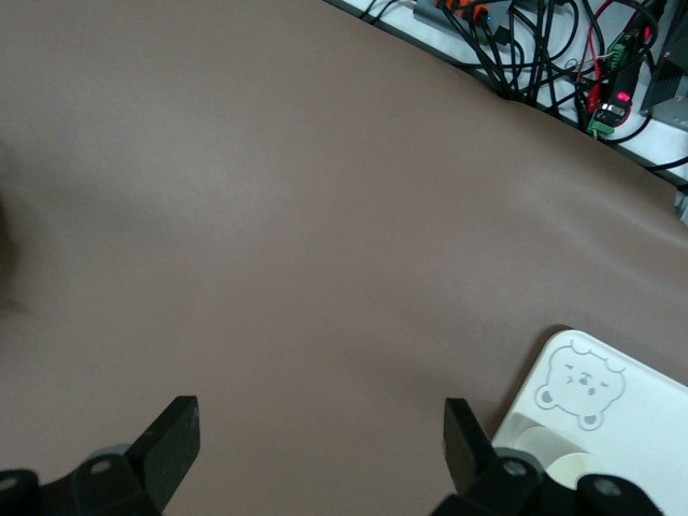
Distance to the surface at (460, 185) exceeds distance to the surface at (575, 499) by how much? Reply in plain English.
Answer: The surface at (460, 185) is farther by 15.0 inches.
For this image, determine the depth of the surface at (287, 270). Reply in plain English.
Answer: About 18.7 inches from the camera.
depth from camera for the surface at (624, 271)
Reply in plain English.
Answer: 19.5 inches.
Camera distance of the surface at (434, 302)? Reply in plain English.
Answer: Close to 19.1 inches.
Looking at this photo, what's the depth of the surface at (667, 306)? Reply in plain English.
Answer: Looks like 19.7 inches.
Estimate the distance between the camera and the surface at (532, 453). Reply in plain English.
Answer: 18.1 inches or so.
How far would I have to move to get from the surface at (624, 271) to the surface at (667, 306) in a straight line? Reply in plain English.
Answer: 2.8 inches
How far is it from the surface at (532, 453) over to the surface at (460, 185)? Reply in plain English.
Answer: That's roughly 12.2 inches.
